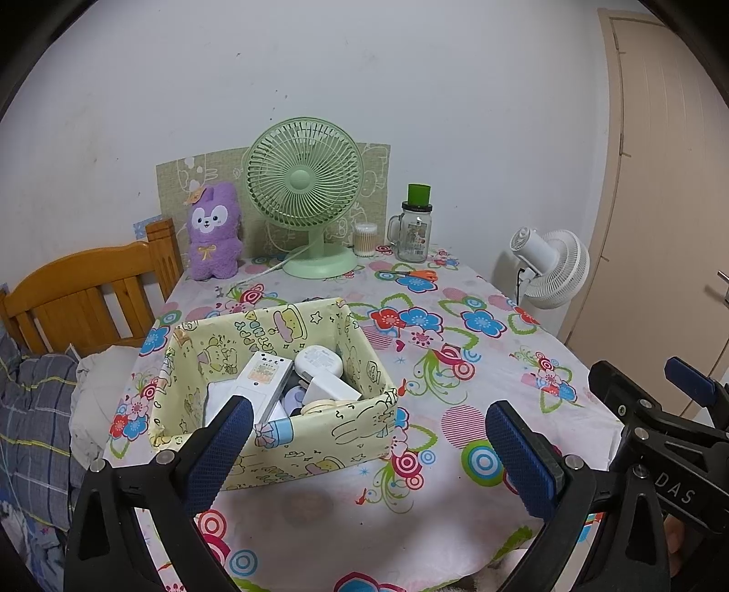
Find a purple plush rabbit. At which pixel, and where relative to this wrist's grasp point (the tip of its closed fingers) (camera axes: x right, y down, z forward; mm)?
(214, 232), offset (-325, -217, 384)

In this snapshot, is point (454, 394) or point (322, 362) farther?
point (454, 394)

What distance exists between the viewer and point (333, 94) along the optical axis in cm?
50.3

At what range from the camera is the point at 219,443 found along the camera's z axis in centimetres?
7.9

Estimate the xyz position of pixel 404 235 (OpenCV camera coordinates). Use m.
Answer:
(0.088, -0.193, 0.633)

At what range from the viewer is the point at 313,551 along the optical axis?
6.55 inches

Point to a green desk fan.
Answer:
(304,182)

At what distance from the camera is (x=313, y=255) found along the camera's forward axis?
1.977ft

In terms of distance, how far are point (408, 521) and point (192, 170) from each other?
2.476 ft

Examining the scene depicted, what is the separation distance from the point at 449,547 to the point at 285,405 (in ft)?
0.688

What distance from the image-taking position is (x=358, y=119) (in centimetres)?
55.6

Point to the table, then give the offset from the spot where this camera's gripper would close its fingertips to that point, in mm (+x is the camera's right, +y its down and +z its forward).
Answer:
[456, 292], offset (179, -87, 411)

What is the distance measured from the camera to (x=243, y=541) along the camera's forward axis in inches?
6.42

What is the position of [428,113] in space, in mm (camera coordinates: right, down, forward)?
(161, -541, 584)

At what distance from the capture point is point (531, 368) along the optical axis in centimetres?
35.9

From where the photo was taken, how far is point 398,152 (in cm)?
63.1

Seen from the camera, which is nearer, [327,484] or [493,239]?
[327,484]

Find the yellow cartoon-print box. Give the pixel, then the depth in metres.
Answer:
(328, 439), 0.188 metres

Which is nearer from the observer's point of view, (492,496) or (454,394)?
(492,496)

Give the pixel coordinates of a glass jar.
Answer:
(413,232)

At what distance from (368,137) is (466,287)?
435 millimetres

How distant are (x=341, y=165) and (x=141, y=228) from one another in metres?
0.540
